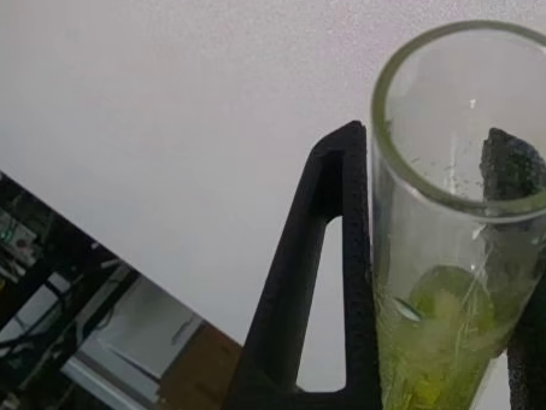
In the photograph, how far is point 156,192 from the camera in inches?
14.38

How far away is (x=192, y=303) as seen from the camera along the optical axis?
46.2cm

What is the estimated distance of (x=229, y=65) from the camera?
9.76 inches

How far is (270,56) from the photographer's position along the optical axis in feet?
0.752

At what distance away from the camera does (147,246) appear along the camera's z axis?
43.1cm

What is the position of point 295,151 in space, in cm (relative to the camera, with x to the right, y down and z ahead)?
(0.8, -1.8, 26.1)

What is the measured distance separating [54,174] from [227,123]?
18.4cm

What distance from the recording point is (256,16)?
219 mm

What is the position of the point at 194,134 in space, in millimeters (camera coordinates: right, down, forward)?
(-28, -27, 297)

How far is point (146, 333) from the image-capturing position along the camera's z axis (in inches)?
112.41

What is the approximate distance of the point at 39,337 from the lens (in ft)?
7.125

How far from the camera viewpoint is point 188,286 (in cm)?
44.0

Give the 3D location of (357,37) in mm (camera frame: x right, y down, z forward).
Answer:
(22, -43, 199)
